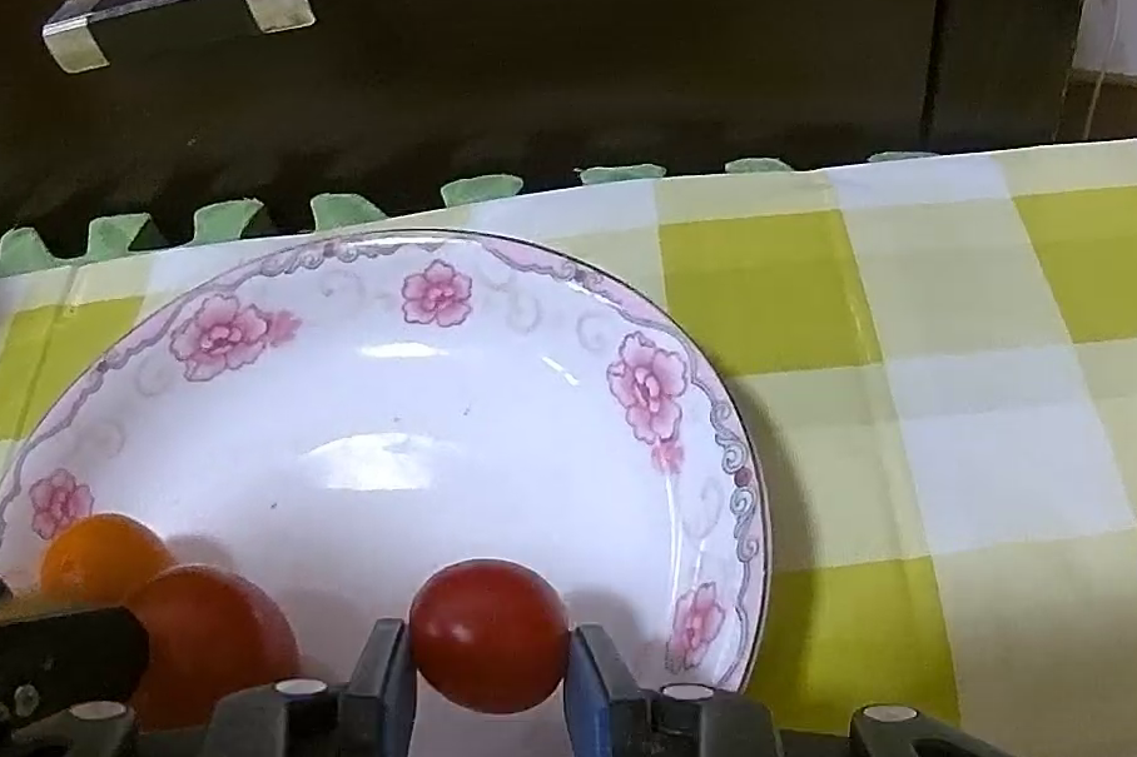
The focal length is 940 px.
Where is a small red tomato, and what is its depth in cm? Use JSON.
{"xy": [488, 633], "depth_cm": 14.0}
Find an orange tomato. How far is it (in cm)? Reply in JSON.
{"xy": [102, 549], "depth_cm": 18.9}
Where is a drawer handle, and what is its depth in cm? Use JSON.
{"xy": [177, 8], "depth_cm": 24.6}
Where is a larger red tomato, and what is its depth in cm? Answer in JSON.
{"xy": [214, 638], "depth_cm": 16.6}
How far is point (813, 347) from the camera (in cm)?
23.6
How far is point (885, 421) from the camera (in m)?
0.220
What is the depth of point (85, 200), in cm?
33.0
